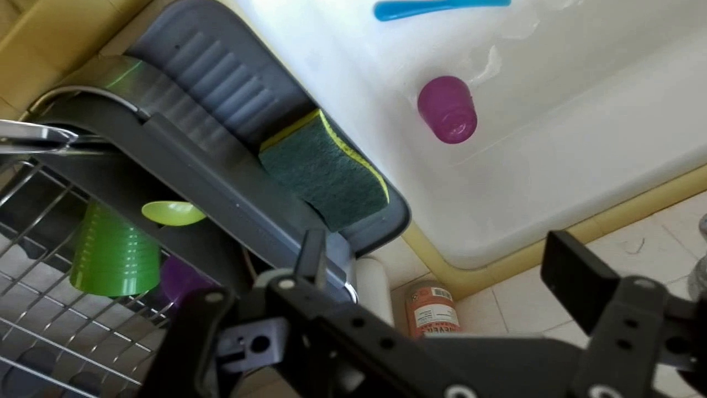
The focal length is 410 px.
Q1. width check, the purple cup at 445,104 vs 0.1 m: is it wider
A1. Nope.

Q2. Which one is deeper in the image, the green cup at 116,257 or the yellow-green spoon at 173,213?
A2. green cup

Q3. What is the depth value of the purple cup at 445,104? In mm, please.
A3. 527

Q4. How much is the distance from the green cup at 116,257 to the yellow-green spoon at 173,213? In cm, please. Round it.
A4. 12

